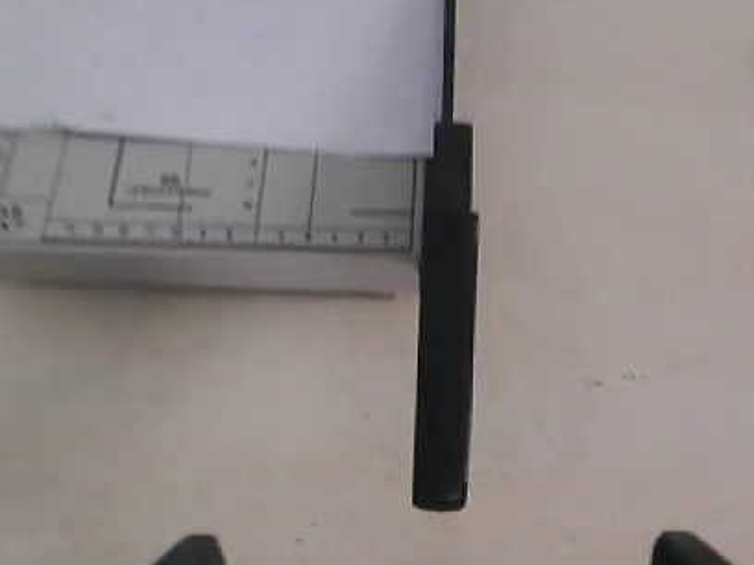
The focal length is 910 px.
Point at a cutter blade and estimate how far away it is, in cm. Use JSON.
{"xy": [444, 348], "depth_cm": 29.3}
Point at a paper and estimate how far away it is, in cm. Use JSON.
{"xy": [167, 52], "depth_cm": 39.1}
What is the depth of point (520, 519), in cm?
34.7
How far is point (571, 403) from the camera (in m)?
0.36
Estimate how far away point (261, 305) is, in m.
0.38
